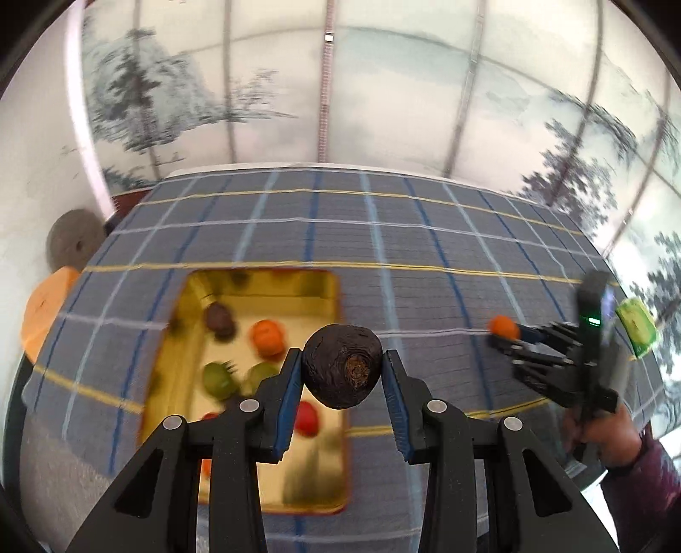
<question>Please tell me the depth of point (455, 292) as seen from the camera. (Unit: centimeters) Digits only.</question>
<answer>35.5</answer>
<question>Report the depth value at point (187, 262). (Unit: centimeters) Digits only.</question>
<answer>36.0</answer>
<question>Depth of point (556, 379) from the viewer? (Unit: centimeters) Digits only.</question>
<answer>18.1</answer>
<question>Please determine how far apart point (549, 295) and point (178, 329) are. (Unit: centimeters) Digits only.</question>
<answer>57.6</answer>
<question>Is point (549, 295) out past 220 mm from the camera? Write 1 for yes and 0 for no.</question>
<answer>1</answer>
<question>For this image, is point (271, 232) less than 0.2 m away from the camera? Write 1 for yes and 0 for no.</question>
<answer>0</answer>
